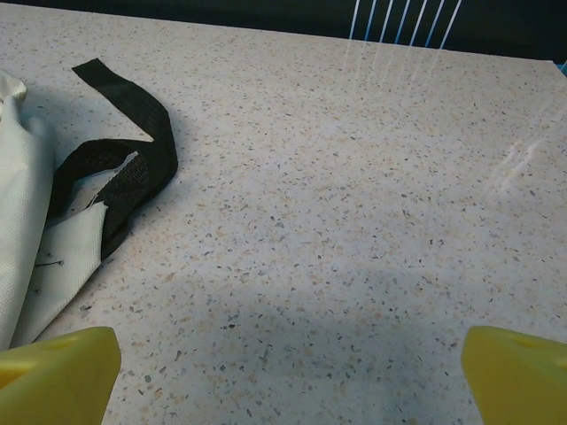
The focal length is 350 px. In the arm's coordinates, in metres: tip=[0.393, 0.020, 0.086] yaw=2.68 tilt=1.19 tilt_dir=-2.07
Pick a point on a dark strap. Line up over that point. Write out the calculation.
Dark strap: pixel (133, 168)
Spot straight below the gripper: (274, 411)
Offset right in the picture: about -0.091 m
Offset up in the picture: about 0.126 m
Picture right, in the arm's axes = (cos(yaw), sin(yaw)) = (cos(2.68), sin(2.68)) = (-0.895, 0.445)
Picture up, in the arm's axes = (-sin(yaw), cos(yaw)) = (-0.445, -0.895)
Move = offset right * picture right + offset up * picture up = -0.091 * (-0.895, 0.445) + 0.126 * (-0.445, -0.895) = (0.025, -0.153) m
Goal = tip + move = (0.393, 0.020) + (0.025, -0.153) = (0.418, -0.133) m
Length of the move = sqrt(0.025^2 + (-0.153)^2) = 0.155 m
Lined up to begin with (within 0.02 m)? 0.155 >= 0.02, so no
